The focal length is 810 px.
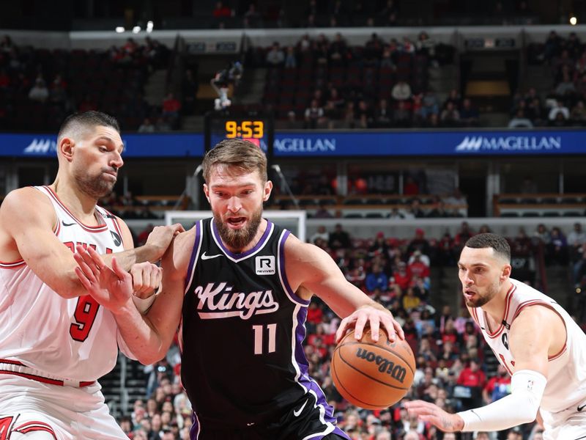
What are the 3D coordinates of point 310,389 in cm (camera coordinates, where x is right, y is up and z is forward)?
(9, -88, 420)

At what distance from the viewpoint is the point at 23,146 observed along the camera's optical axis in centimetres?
2311

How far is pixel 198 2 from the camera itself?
98.4 ft

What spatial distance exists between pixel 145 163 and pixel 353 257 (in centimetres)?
927

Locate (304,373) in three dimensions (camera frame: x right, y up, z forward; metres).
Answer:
(0.06, -0.80, 4.20)

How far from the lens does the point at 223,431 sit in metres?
4.06

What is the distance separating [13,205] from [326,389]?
392 inches

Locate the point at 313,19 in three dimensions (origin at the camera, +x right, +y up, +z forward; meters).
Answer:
(0.70, 6.71, 26.98)

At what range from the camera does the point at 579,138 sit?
859 inches

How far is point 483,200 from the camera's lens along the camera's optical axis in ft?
77.2

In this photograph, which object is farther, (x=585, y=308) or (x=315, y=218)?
(x=315, y=218)

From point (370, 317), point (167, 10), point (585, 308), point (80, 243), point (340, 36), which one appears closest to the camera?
point (370, 317)

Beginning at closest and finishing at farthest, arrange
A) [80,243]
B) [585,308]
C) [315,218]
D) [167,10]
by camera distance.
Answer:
[80,243] < [585,308] < [315,218] < [167,10]

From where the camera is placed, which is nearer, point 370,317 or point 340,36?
point 370,317

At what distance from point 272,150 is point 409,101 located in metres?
12.2

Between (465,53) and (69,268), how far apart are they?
81.7 ft

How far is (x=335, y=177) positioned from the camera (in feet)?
80.5

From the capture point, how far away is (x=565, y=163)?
2405 cm

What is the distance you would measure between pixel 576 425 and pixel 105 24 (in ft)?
87.1

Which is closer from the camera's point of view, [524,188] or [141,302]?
[141,302]

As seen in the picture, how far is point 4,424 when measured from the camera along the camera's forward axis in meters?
3.96

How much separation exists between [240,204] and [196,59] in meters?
25.1

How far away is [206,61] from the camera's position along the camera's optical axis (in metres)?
28.2
